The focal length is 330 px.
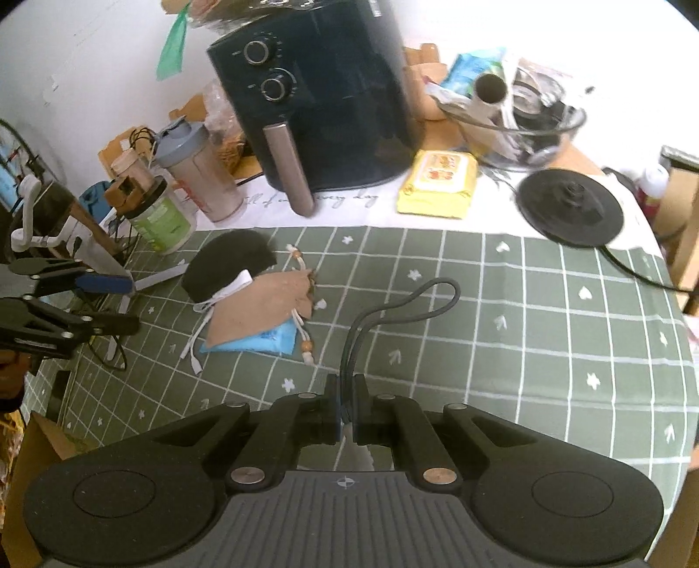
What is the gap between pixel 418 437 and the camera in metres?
0.073

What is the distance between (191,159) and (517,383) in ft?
1.620

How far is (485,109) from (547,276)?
0.192 metres

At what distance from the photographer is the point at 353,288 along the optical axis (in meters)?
0.363

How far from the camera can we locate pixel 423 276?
0.346 meters

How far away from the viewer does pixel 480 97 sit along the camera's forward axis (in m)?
0.238

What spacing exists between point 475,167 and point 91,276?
0.469 m

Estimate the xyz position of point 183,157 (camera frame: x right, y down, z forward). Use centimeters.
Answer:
(-23.3, -21.0, 39.7)

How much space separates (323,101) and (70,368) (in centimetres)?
62.9

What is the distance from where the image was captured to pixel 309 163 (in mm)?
427

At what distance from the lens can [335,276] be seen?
0.380 meters

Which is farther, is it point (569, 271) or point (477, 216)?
point (477, 216)

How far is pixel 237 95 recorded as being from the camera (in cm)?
36.2

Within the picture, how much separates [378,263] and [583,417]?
269 mm

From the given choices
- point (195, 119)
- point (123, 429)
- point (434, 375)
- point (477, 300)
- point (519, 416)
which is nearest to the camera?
point (519, 416)

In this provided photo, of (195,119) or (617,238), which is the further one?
(195,119)

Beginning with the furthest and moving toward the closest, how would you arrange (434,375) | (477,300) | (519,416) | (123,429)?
(123,429)
(477,300)
(434,375)
(519,416)

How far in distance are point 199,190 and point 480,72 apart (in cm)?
43.4

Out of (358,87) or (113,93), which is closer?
(358,87)

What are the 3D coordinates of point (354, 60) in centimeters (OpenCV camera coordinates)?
(1.0, -28.4, 30.5)

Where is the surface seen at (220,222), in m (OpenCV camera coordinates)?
(-0.214, -0.139, 0.520)

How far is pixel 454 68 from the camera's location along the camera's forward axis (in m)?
0.319

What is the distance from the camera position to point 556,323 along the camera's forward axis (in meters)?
0.268
